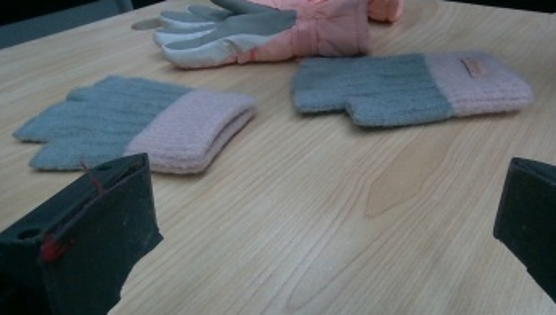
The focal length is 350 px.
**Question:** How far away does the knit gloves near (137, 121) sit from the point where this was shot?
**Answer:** Around 236 mm.

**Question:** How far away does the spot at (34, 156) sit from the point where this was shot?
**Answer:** Around 221 mm.

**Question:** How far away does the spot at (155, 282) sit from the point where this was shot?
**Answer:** Around 149 mm.

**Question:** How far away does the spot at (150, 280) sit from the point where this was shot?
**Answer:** Around 150 mm.

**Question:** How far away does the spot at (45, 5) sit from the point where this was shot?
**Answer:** Around 1130 mm.

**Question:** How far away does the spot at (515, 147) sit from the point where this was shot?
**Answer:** Around 198 mm.

